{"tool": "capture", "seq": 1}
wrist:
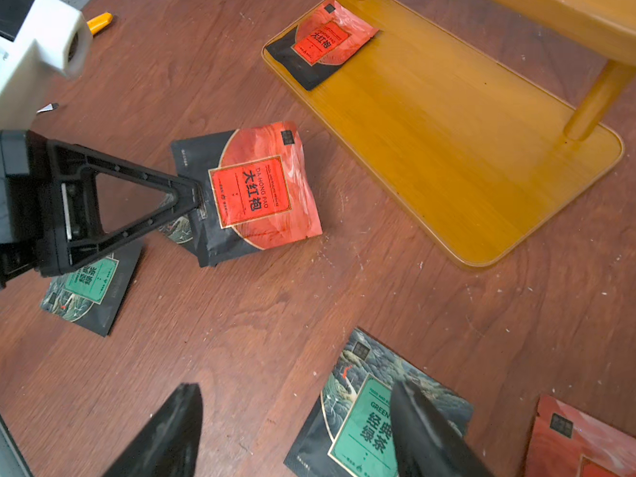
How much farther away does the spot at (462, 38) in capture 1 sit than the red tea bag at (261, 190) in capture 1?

0.059 meters.

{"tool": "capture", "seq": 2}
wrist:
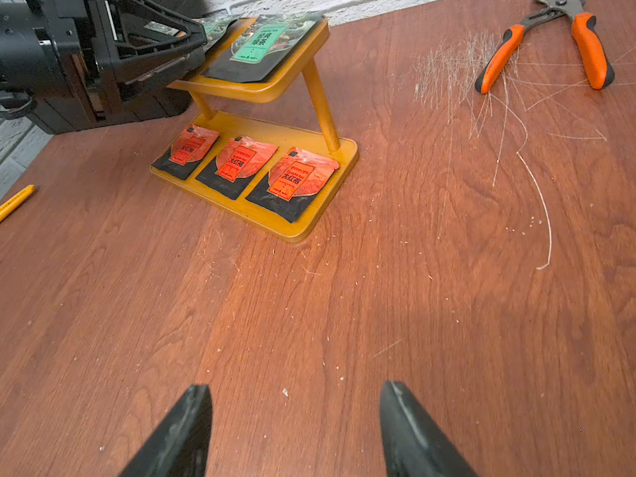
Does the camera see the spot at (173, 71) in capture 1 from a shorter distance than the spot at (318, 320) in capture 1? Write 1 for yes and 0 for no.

0

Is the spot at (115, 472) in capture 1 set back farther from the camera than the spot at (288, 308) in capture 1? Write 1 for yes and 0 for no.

0

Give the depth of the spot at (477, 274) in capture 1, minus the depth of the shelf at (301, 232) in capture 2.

-0.101 meters.

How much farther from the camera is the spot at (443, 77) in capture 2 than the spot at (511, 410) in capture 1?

0.206 meters.

